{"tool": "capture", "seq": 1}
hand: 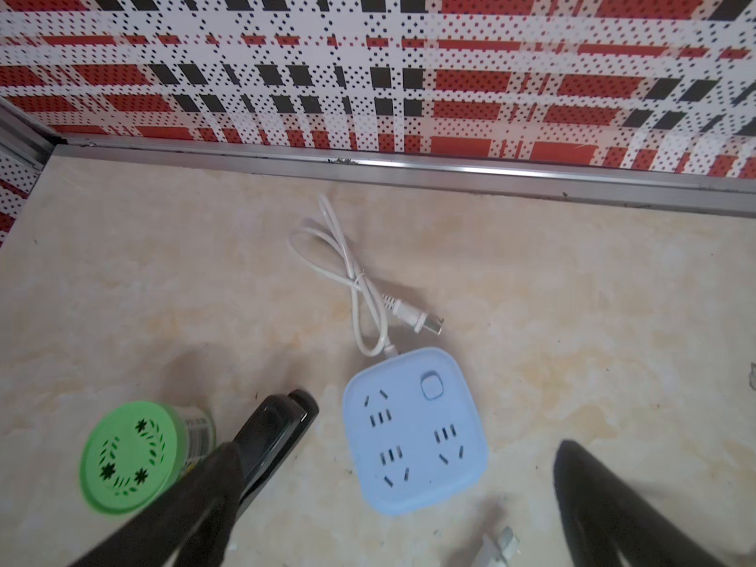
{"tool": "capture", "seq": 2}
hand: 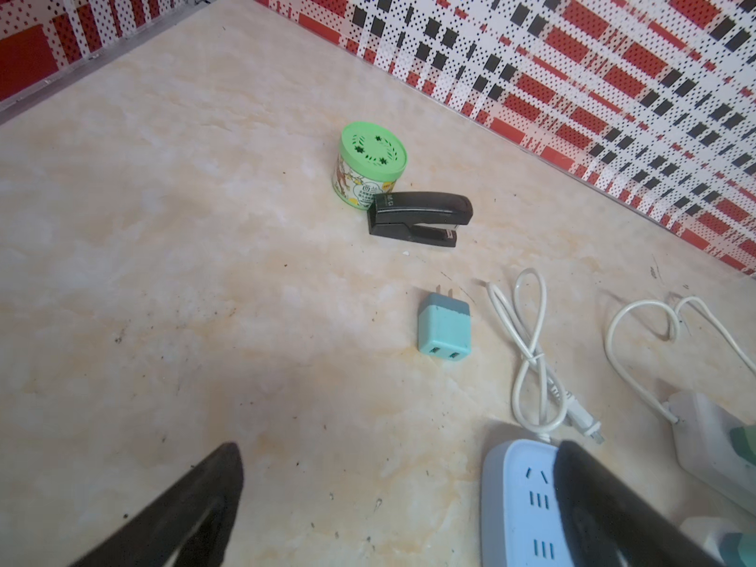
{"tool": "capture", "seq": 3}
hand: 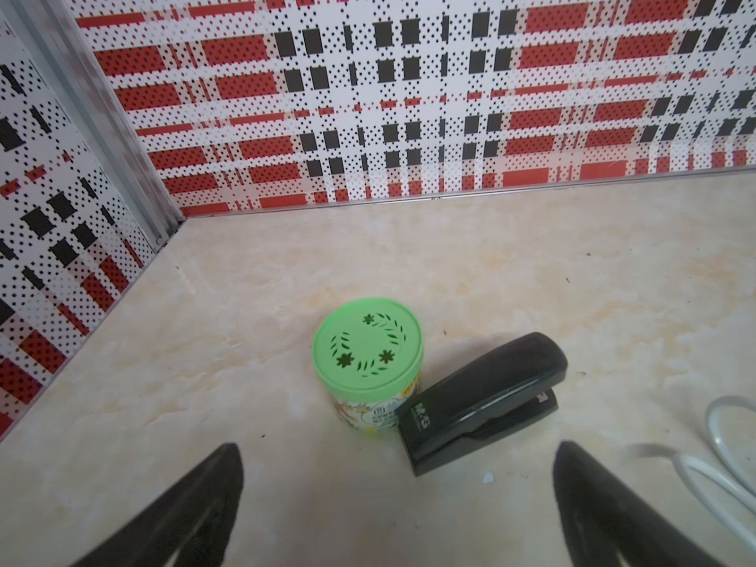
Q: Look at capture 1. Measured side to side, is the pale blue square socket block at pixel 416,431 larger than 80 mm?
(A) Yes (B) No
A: (A) Yes
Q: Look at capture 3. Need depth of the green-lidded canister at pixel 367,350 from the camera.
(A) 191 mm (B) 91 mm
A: (A) 191 mm
